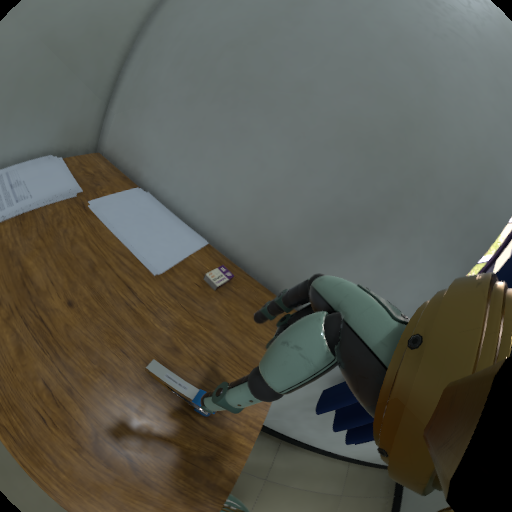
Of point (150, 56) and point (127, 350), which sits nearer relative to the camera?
point (127, 350)

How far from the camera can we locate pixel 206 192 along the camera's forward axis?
1.314ft

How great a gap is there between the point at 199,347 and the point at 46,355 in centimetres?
21.0

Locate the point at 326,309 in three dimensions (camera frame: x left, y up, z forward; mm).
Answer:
(-30, -23, 83)

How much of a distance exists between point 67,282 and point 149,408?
20.2cm

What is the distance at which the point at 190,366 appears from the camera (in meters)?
0.24

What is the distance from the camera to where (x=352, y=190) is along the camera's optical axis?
30.4 cm

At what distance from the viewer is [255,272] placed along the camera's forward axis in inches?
17.18

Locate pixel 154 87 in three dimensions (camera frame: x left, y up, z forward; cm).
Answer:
(23.5, 39.0, 33.3)

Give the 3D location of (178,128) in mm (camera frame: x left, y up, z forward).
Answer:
(162, 266, 361)

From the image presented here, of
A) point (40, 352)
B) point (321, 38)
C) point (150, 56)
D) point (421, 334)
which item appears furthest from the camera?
point (150, 56)

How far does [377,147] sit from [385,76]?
131mm

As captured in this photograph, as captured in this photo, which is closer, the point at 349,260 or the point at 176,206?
the point at 349,260

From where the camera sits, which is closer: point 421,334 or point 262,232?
point 421,334

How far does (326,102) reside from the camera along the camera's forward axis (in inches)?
10.14

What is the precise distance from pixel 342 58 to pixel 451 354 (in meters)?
0.40

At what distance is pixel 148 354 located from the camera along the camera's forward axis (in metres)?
0.22

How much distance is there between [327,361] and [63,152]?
725 mm

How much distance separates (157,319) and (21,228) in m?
0.30

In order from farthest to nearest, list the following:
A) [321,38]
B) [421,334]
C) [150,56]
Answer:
[150,56] > [321,38] > [421,334]

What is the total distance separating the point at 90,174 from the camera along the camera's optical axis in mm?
382

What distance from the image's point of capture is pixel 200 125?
344 mm

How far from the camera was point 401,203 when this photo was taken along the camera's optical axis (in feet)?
0.92
